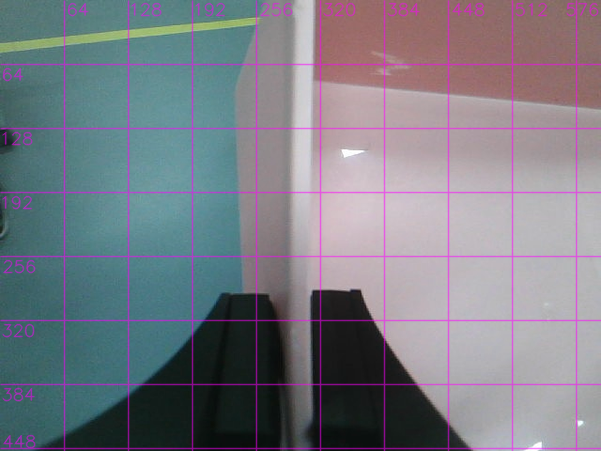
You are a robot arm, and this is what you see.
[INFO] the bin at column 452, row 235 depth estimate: 221 millimetres.
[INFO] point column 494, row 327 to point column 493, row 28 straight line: 136 millimetres.
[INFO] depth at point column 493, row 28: 197 millimetres.
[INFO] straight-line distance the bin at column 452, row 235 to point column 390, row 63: 85 millimetres.
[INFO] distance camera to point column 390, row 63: 211 millimetres.
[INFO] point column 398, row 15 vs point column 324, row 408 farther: Point column 398, row 15.
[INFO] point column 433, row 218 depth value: 218 millimetres.
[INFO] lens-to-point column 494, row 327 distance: 223 millimetres.
